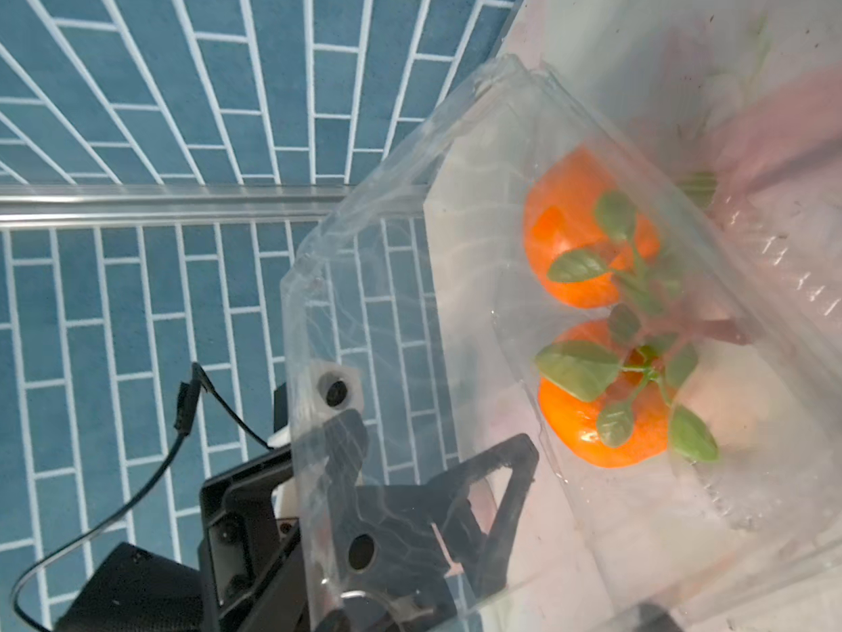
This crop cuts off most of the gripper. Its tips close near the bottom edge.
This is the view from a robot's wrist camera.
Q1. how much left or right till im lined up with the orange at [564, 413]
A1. Right: 3.1 centimetres.

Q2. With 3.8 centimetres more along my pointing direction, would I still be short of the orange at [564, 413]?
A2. Yes.

